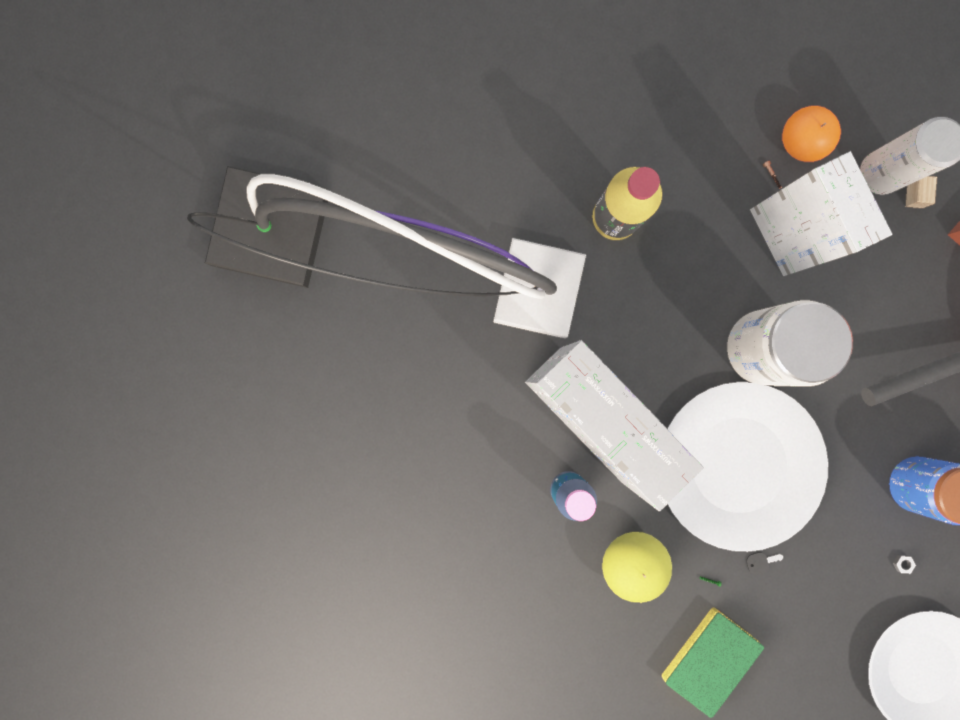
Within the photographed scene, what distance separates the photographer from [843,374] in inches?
38.04

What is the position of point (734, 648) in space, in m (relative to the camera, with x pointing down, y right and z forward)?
(0.335, 0.296, 0.934)

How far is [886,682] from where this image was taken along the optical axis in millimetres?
951

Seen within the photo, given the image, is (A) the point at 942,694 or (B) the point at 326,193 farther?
(A) the point at 942,694

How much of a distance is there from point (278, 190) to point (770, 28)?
623mm

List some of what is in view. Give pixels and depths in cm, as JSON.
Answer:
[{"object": "bottle", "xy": [573, 496], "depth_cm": 84.2}, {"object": "jar", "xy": [790, 344], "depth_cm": 82.1}]

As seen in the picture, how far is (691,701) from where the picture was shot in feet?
3.062

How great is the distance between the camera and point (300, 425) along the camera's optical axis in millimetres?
968

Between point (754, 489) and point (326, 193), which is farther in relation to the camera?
point (754, 489)

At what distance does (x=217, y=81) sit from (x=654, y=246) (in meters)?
0.566

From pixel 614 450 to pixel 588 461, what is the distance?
21.1cm

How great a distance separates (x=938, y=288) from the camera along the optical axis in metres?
0.968

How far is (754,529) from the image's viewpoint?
95.1 cm

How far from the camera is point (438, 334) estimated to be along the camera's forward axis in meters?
0.969

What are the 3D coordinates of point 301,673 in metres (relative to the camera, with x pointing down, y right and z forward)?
(0.375, -0.213, 0.962)

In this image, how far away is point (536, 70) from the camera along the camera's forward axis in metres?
0.975

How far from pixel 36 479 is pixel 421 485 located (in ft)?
1.521
